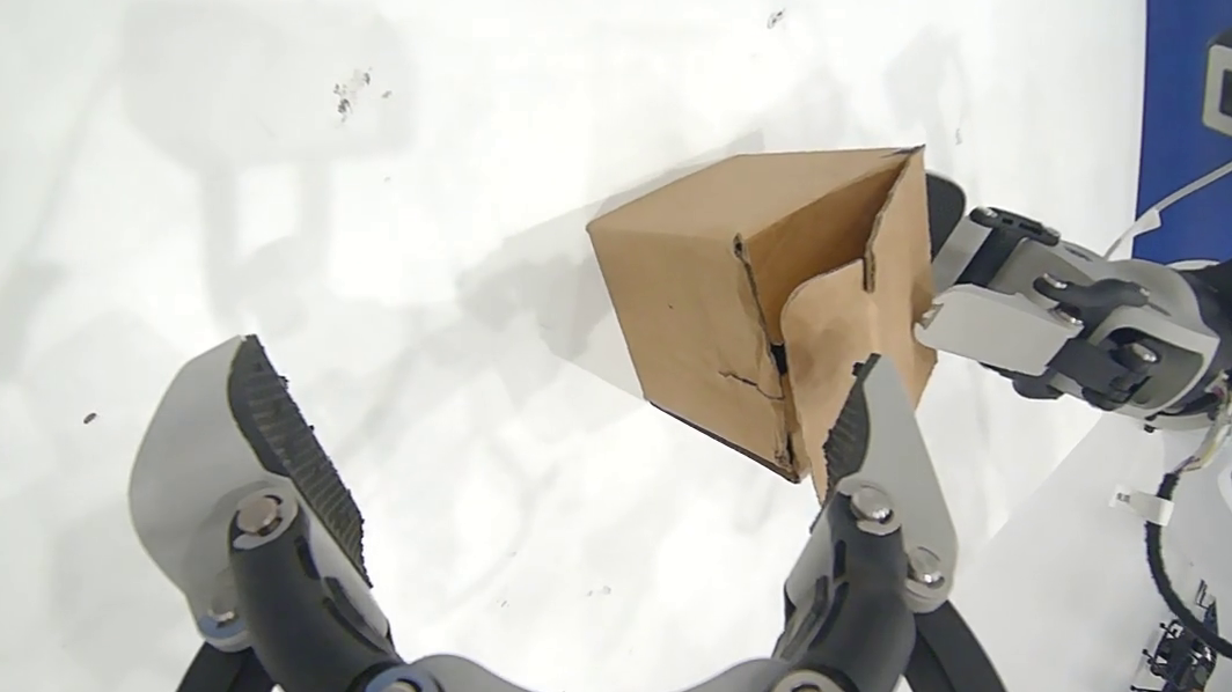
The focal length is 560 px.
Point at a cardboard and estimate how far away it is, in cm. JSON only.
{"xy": [756, 275], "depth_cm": 14.2}
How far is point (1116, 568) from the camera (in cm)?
341.2
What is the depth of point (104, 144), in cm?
13.2
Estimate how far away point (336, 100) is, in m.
0.156
